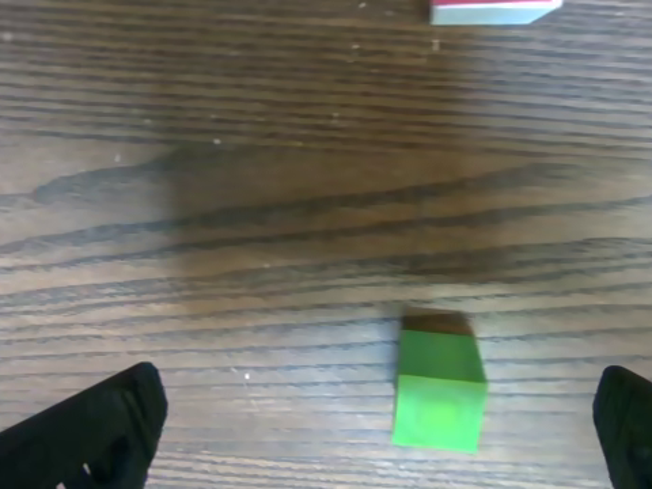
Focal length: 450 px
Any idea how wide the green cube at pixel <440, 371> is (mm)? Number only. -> 25
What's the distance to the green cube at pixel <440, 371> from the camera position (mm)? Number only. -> 131
